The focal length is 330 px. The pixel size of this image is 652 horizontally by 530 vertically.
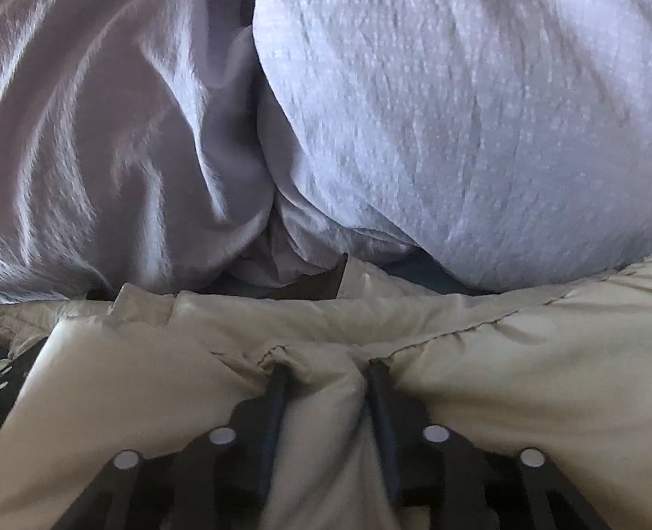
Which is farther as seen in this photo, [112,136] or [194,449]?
[112,136]

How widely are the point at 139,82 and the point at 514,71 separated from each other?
161mm

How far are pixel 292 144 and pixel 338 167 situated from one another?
0.031 metres

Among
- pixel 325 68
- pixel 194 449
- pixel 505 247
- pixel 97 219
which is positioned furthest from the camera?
pixel 97 219

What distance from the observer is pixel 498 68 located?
71 millimetres

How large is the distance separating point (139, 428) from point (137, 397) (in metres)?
0.012

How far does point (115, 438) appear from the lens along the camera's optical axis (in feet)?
0.249

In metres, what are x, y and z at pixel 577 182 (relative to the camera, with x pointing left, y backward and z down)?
(-0.083, -0.081, -0.030)

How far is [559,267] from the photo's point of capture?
11.2cm

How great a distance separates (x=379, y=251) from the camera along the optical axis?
168mm

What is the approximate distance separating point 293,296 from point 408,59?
4.88 inches

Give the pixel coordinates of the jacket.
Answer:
(544,374)

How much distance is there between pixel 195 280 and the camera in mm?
188

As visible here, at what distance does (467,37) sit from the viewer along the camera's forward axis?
69 millimetres

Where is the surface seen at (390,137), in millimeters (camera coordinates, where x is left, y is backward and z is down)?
(-22, -103, -44)

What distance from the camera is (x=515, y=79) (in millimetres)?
70

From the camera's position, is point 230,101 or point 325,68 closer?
point 325,68

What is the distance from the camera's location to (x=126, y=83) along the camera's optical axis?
4.81 inches
